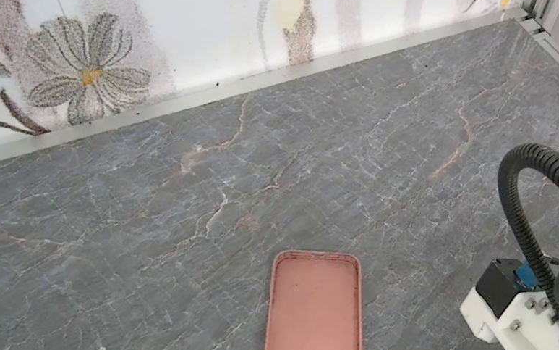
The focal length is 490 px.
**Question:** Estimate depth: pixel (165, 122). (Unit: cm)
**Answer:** 52

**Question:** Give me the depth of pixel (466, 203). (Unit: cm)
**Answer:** 46

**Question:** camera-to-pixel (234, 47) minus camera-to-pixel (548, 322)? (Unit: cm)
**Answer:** 31

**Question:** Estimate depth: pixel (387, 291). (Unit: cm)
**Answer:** 40

